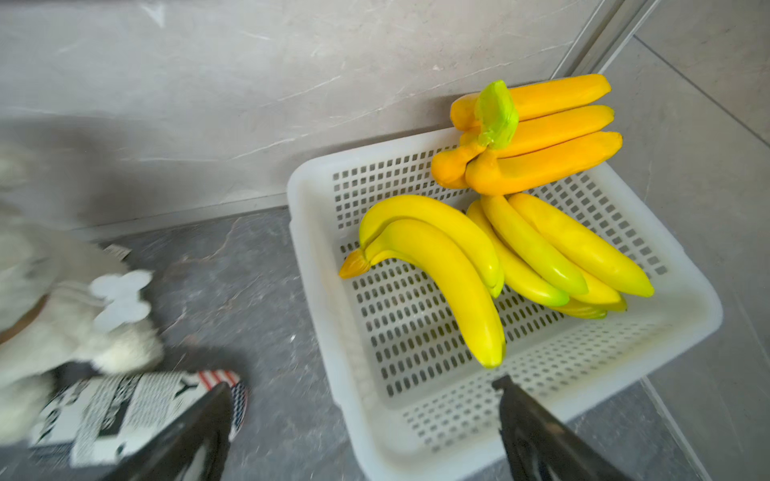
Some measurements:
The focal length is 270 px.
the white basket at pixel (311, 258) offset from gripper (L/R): Left 5.1 centimetres
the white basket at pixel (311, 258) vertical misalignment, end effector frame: Down 2.3 centimetres
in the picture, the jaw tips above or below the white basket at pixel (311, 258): Below
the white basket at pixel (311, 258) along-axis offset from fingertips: 12.8 centimetres
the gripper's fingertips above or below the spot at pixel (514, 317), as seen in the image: Below
